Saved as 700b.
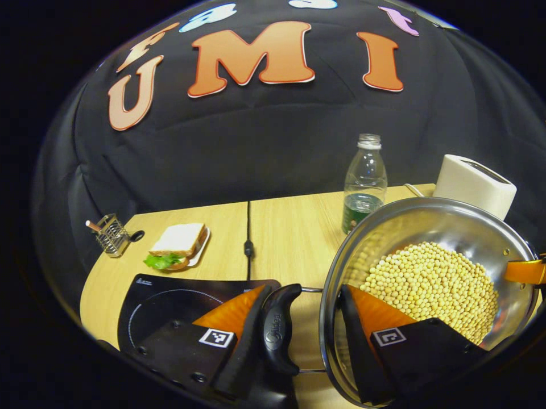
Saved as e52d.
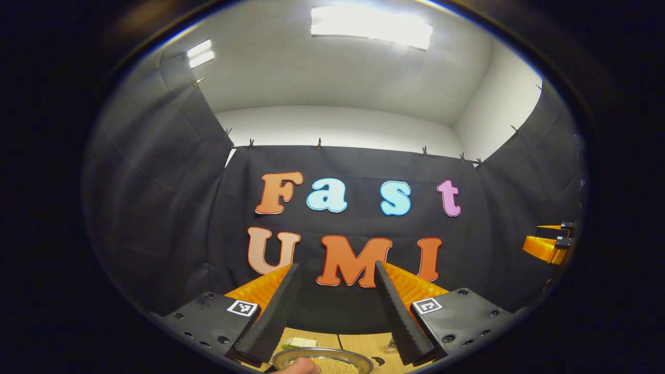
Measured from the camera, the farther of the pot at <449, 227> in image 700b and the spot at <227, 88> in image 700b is the spot at <227, 88> in image 700b.
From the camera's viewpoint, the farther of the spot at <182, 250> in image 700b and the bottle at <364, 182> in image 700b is the spot at <182, 250> in image 700b.
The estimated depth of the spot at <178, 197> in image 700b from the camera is 60 cm.
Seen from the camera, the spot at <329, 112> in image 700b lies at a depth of 40 cm.
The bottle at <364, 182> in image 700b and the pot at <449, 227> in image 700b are 14 cm apart.
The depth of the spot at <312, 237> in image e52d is 78 cm.
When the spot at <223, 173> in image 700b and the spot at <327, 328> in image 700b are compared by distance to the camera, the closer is the spot at <327, 328> in image 700b.
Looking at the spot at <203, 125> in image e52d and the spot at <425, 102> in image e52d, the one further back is the spot at <425, 102> in image e52d.
